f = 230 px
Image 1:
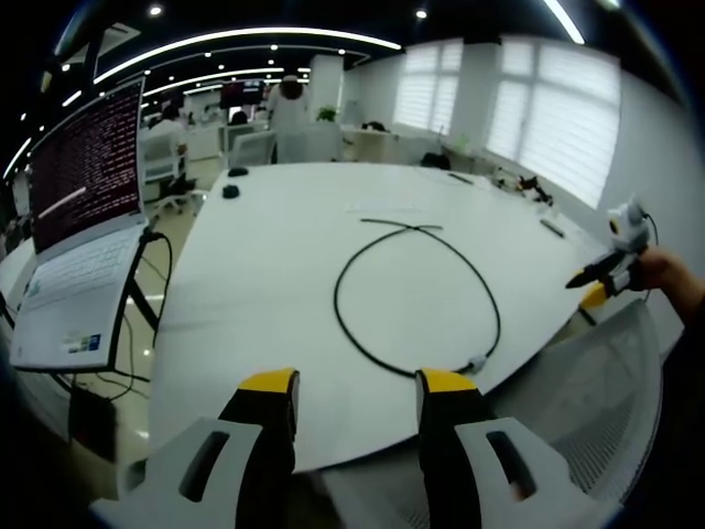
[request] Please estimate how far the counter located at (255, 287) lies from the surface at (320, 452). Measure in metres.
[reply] 0.289 m
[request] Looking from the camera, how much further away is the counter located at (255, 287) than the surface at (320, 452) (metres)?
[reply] 0.188 m
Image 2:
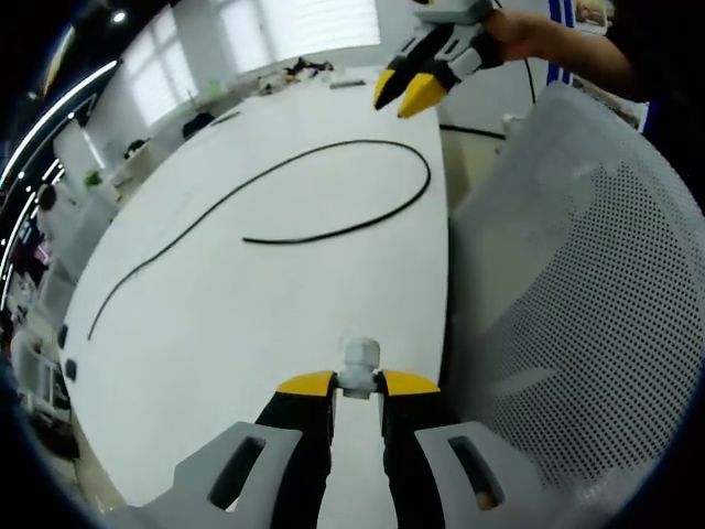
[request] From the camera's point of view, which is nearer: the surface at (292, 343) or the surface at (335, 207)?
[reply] The surface at (292, 343)
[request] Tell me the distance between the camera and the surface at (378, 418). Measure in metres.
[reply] 0.173 m
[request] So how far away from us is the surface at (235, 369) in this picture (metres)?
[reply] 0.209 m
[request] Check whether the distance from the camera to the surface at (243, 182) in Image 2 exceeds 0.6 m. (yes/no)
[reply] No
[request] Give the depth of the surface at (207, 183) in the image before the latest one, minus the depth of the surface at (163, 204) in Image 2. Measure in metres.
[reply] 2.299 m
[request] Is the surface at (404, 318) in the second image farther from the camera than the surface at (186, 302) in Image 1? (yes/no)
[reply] No
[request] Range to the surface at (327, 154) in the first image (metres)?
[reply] 1.356 m
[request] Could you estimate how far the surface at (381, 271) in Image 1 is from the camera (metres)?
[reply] 0.462 m
